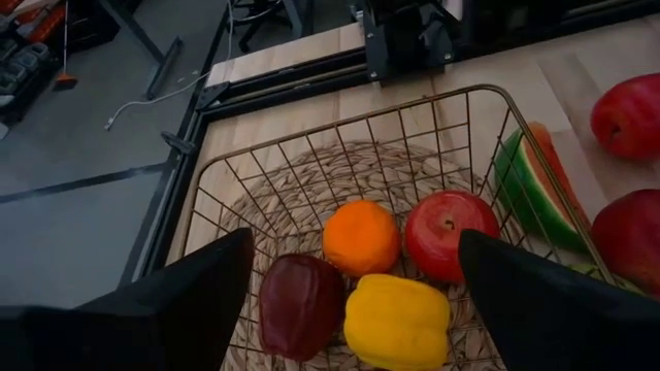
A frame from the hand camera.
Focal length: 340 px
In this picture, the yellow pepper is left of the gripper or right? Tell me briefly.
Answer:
Going by the photo, right.
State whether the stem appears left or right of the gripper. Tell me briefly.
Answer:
Right, as far as I can tell.
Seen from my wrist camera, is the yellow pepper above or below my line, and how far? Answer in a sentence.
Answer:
Move 0.124 meters down.
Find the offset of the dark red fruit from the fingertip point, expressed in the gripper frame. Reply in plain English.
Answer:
0.037 meters to the left, 0.133 meters down and 0.134 meters forward in the hand's frame.
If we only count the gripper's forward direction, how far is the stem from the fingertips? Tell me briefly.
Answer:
Still 0.150 meters.
